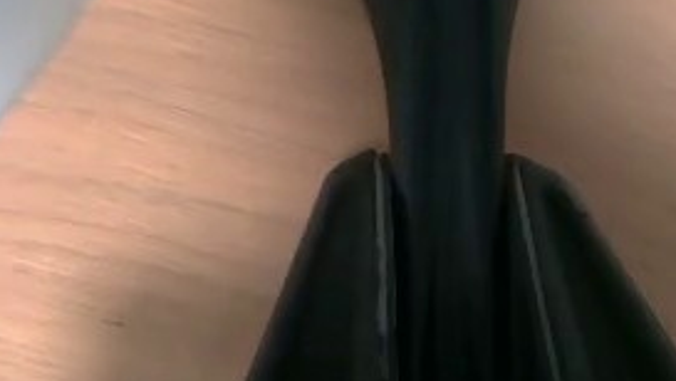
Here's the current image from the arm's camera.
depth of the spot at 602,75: 16 cm
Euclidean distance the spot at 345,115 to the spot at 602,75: 5 cm
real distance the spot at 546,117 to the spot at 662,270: 4 cm
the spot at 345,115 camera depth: 15 cm
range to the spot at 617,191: 15 cm
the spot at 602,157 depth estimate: 15 cm
